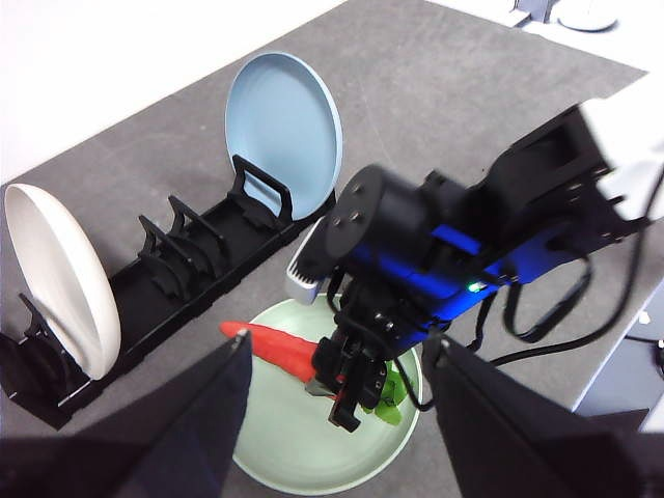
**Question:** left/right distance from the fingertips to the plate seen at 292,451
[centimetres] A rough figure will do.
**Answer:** 4 centimetres left

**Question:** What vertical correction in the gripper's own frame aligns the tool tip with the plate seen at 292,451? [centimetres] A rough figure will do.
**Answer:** 25 centimetres down

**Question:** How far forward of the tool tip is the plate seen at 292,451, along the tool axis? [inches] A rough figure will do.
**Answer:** 9 inches

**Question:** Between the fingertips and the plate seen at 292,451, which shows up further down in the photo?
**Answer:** the plate seen at 292,451

